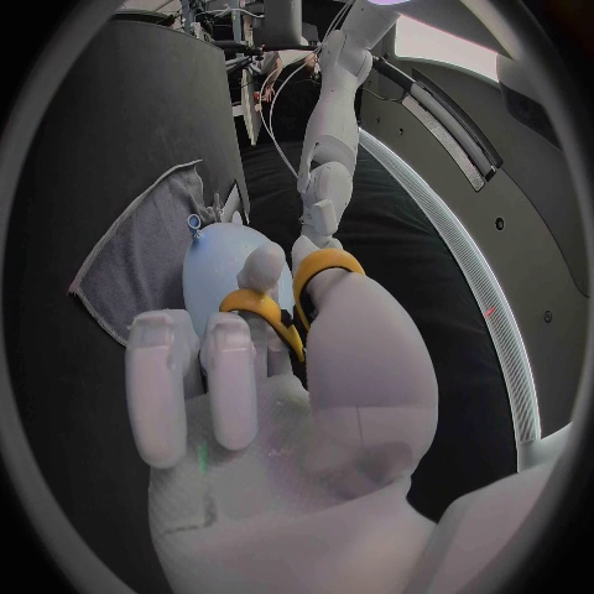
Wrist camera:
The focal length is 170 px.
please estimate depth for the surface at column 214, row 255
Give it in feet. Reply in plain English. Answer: 0.6 feet.
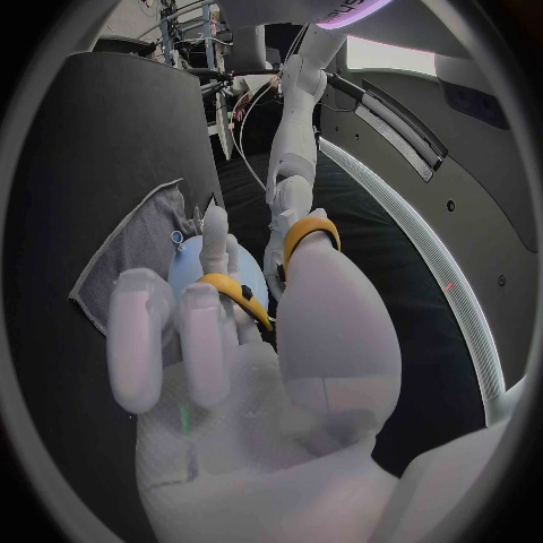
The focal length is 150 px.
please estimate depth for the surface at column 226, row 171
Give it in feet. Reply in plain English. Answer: 6.9 feet.
